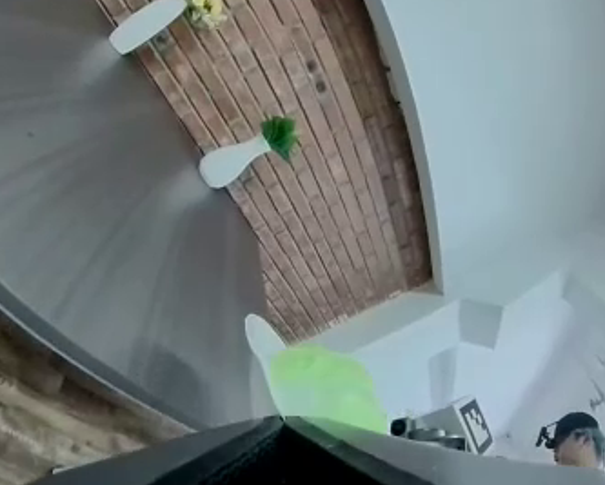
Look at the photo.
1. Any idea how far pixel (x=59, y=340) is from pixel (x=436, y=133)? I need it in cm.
roughly 108.5 cm
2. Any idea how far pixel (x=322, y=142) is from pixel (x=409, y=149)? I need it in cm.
roughly 36.0 cm
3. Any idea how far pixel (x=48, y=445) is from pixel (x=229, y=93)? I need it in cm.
roughly 124.8 cm
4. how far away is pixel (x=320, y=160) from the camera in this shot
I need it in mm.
roughly 1008 mm
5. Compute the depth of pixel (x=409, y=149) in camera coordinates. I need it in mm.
roughly 1059 mm
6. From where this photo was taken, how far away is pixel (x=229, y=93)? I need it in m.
roughly 0.827 m
